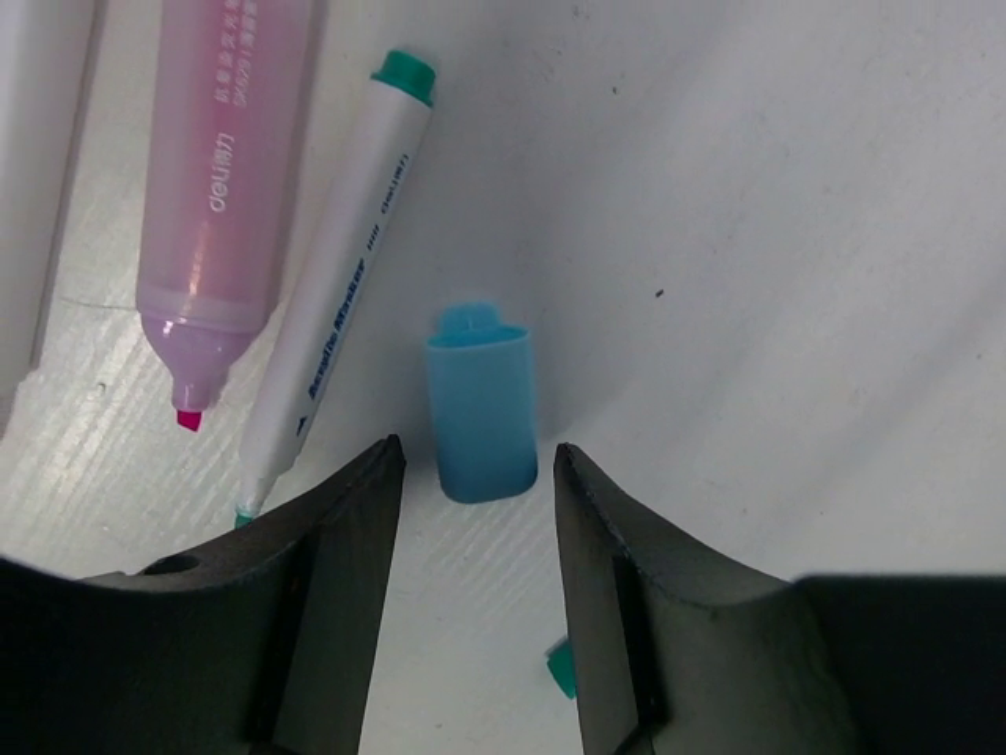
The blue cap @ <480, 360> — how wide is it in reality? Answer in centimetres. about 2.2 cm
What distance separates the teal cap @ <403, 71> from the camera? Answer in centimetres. about 11.5 cm
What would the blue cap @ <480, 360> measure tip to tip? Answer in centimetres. about 4.5 cm
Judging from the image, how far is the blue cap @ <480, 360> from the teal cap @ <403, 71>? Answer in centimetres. about 5.8 cm
